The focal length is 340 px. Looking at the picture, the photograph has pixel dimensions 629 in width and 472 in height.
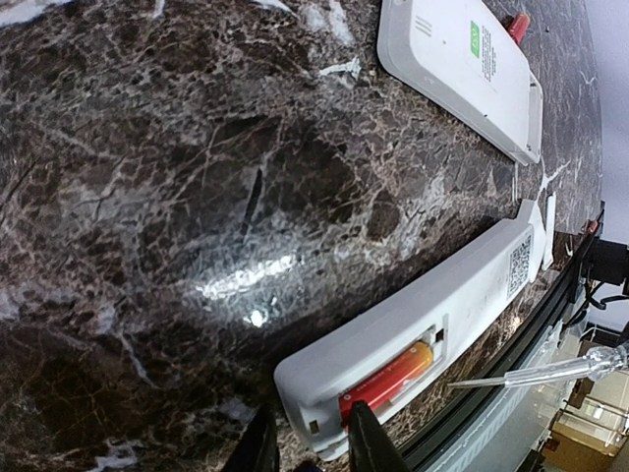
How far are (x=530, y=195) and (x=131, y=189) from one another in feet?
0.76

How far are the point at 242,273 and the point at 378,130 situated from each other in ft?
0.21

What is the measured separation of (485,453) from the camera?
25.7 cm

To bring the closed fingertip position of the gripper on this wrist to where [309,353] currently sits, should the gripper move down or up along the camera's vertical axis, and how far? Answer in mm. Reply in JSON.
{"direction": "up", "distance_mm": 20}

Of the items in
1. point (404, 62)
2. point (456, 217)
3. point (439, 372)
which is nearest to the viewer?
point (404, 62)

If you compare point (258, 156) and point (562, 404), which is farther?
point (562, 404)

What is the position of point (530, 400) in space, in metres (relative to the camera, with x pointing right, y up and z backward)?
(0.278, -0.203, -0.320)

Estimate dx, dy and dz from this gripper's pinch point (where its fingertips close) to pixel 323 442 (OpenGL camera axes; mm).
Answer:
(3, -11, 0)

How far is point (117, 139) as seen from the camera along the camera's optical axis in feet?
0.21

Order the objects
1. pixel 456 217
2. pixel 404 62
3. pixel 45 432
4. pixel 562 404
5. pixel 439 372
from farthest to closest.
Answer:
1. pixel 562 404
2. pixel 456 217
3. pixel 439 372
4. pixel 404 62
5. pixel 45 432

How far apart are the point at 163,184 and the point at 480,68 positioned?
11.8cm

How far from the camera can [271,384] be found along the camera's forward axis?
3.88 inches

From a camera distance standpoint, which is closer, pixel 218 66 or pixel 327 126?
pixel 218 66

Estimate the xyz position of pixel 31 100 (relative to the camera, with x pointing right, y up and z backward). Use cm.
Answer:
(-5.8, 2.9, -5.1)

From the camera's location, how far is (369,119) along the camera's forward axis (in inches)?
4.03

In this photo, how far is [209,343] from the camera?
0.278 feet

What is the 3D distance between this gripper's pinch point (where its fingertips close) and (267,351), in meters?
0.03

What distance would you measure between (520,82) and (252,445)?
7.24 inches

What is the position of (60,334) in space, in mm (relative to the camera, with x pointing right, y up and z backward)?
(-57, -23, -62)

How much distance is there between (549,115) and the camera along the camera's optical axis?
0.686ft

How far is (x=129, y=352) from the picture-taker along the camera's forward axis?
72mm

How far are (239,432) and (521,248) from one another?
0.483 ft

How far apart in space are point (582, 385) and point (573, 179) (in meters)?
6.74

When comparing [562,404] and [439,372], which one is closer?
[439,372]

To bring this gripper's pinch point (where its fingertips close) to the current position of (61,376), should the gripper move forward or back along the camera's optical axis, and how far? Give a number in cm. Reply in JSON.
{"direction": "back", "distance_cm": 3.0}

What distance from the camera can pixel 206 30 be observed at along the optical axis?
6.9 centimetres

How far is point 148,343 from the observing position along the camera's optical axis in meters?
0.07
